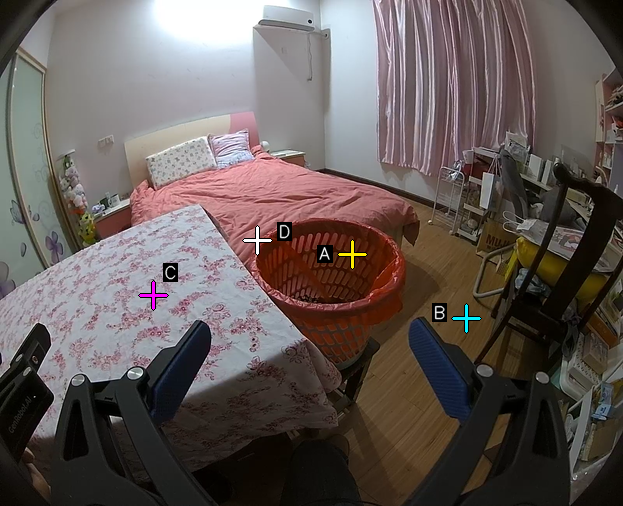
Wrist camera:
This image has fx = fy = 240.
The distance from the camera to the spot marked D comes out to 95.4 cm.
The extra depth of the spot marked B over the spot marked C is 79.3 cm.
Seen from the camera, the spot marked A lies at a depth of 55.2 cm.
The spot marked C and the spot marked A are 42.5 cm apart.
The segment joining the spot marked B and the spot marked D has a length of 118.1 cm.
